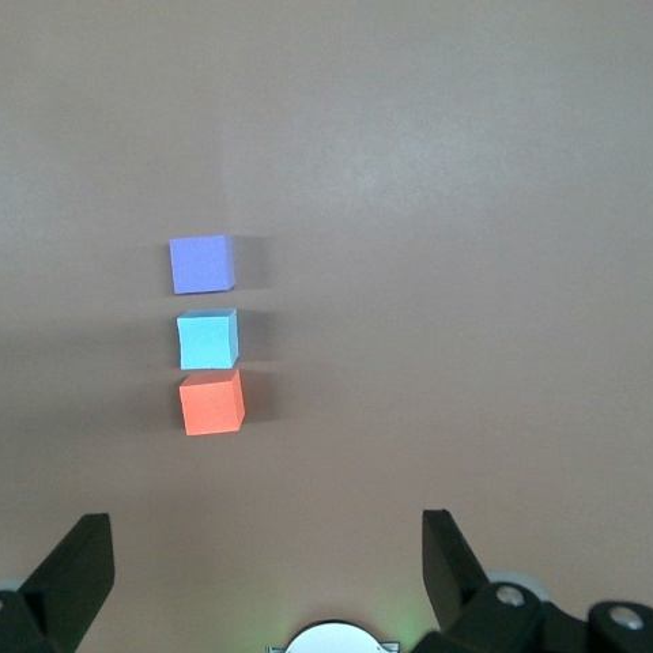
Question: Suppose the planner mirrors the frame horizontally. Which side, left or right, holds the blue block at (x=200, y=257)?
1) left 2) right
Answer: 2

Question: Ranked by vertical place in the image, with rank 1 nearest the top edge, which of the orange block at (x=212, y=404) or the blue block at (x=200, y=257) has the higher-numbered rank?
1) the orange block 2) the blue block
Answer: 1

